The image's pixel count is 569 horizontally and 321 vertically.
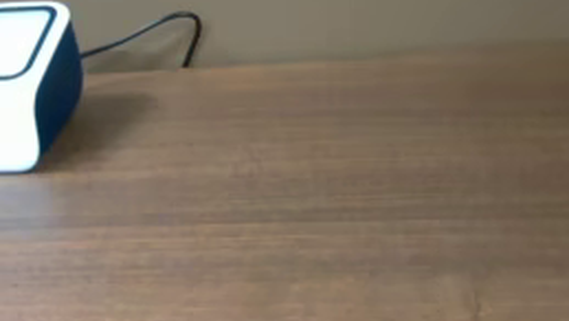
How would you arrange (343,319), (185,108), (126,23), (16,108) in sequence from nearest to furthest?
(343,319)
(16,108)
(185,108)
(126,23)

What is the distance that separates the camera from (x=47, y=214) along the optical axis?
467 mm

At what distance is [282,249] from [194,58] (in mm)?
285

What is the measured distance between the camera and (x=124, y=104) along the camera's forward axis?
1.955ft

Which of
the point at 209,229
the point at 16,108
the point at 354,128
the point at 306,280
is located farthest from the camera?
the point at 354,128

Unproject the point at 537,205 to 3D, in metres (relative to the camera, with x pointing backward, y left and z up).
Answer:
(-0.427, -0.150, -0.026)

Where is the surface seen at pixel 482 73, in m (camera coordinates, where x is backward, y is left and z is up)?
(-0.584, -0.164, 0.072)

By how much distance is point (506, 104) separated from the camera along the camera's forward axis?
21.10 inches

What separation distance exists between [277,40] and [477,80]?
0.18 meters

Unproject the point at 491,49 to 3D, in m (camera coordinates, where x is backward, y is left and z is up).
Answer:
(-0.621, -0.182, 0.098)

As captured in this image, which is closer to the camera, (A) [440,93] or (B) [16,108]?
(B) [16,108]

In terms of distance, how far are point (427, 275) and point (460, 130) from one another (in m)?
0.16

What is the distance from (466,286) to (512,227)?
58 millimetres

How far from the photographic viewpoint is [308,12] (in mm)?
618

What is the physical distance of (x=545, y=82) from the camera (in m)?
0.56

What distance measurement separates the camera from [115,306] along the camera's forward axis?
38.8 cm

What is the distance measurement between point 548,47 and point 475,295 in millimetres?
326

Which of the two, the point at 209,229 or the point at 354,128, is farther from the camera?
the point at 354,128

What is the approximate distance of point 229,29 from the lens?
2.072 feet

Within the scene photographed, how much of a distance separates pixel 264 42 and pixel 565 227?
1.059 feet

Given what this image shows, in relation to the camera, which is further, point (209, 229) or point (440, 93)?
point (440, 93)

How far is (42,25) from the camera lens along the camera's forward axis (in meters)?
0.53

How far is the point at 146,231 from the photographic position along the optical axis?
0.44 meters
